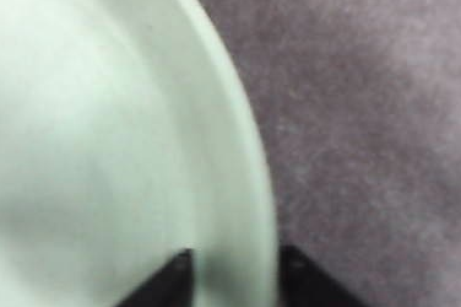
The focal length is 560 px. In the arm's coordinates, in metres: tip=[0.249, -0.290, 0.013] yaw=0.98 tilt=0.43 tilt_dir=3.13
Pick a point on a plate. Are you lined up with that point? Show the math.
Plate: at (49, 128)
Going straight down, the gripper lands at: (239, 266)
Offset right in the image ≈ -0.056 m
Offset up in the image ≈ 0.035 m
Image right, in the arm's axes = (cos(yaw), sin(yaw)) = (cos(0.98), sin(0.98)) = (0.557, 0.830)
Image up, in the arm's axes = (-sin(yaw), cos(yaw)) = (-0.830, 0.557)
Move = offset right * image right + offset up * image up = -0.056 * (0.557, 0.830) + 0.035 * (-0.830, 0.557) = (-0.060, -0.027) m
New position = tip + move = (0.249, -0.290) + (-0.060, -0.027) = (0.189, -0.317) m
Length of the move = sqrt((-0.060)^2 + (-0.027)^2) = 0.066 m
Lined up (within 0.02 m)? 0.066 >= 0.02, so no
